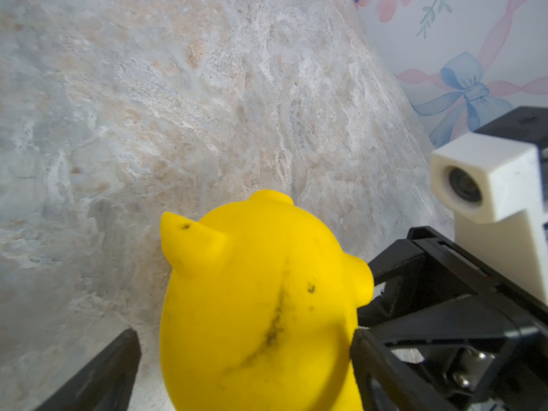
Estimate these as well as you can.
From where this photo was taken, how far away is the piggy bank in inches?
About 3.5in
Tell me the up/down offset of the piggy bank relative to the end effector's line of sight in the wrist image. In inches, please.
Up: 0.8in
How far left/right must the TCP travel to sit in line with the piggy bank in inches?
Right: 0.3in
